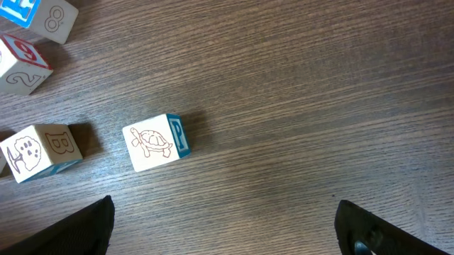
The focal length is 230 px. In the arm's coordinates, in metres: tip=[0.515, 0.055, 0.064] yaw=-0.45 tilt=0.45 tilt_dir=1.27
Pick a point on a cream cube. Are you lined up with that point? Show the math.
Cream cube: at (25, 69)
Spot straight below the gripper: (232, 176)
Offset right in the picture ≈ -0.147 m
Offset up in the picture ≈ 0.075 m
Picture right, in the arm's axes = (cos(yaw), sin(yaw)) = (cos(-0.45), sin(-0.45)) = (0.900, -0.435)
Picture up, in the arm's axes = (-sin(yaw), cos(yaw)) = (0.435, 0.900)
Move = offset right * picture right + offset up * picture up = -0.147 * (0.900, -0.435) + 0.075 * (0.435, 0.900) = (-0.100, 0.131) m
New position = tip + move = (0.515, 0.055) + (-0.100, 0.131) = (0.415, 0.186) m
Distance to move = sqrt((-0.100)^2 + 0.131^2) = 0.165 m
Lined up (within 0.02 m)? 0.165 >= 0.02, so no
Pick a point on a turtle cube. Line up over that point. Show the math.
Turtle cube: at (154, 137)
Spot straight below the gripper: (232, 176)
Offset right in the picture ≈ -0.047 m
Offset up in the picture ≈ 0.028 m
Picture right, in the arm's axes = (cos(yaw), sin(yaw)) = (cos(-0.45), sin(-0.45)) = (0.900, -0.435)
Picture up, in the arm's axes = (-sin(yaw), cos(yaw)) = (0.435, 0.900)
Move = offset right * picture right + offset up * picture up = -0.047 * (0.900, -0.435) + 0.028 * (0.435, 0.900) = (-0.030, 0.046) m
New position = tip + move = (0.515, 0.055) + (-0.030, 0.046) = (0.485, 0.101) m
Distance to move = sqrt((-0.030)^2 + 0.046^2) = 0.055 m
Lined up before moving (within 0.02 m)? 0.055 >= 0.02, so no
